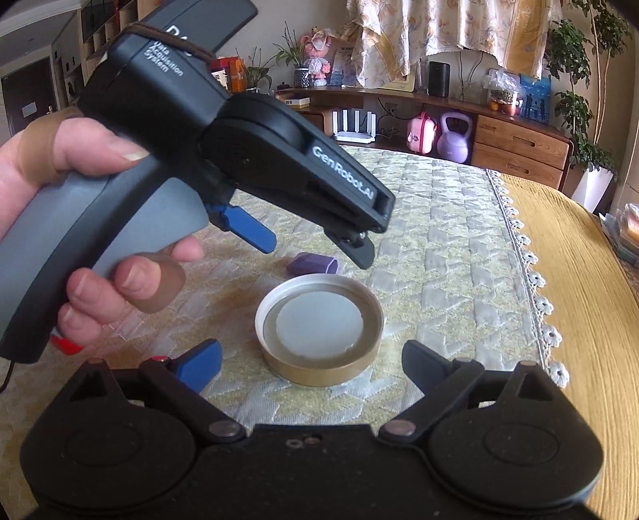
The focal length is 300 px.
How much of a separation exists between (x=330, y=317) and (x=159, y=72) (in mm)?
154

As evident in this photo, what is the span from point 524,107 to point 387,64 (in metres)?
0.812

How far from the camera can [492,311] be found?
0.650 feet

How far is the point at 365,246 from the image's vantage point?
0.175 meters

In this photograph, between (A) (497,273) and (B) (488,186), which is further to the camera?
(B) (488,186)

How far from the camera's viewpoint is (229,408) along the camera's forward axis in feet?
0.504

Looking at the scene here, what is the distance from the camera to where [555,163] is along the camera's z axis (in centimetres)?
100.3

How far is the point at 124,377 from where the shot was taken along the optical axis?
74mm

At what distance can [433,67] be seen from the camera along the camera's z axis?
1257mm

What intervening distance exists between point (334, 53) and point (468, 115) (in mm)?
949

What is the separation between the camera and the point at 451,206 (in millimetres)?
323

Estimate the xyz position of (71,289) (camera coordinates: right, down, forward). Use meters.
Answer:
(-0.091, 0.006, 0.084)

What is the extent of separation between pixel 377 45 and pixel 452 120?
1.991ft

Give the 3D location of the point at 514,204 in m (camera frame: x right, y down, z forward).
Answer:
(0.278, -0.095, 0.335)

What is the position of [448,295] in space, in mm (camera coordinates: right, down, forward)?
(105, 18, 215)

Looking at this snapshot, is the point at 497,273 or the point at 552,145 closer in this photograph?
the point at 497,273

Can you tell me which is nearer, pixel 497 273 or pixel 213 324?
pixel 213 324

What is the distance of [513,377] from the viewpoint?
0.070m

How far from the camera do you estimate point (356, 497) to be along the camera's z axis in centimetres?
3.9

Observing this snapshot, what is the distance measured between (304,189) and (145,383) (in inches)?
3.53

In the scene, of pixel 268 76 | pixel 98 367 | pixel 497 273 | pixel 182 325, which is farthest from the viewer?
pixel 268 76

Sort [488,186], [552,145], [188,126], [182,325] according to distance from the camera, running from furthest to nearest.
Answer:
[552,145], [488,186], [182,325], [188,126]

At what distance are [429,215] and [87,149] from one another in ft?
1.028
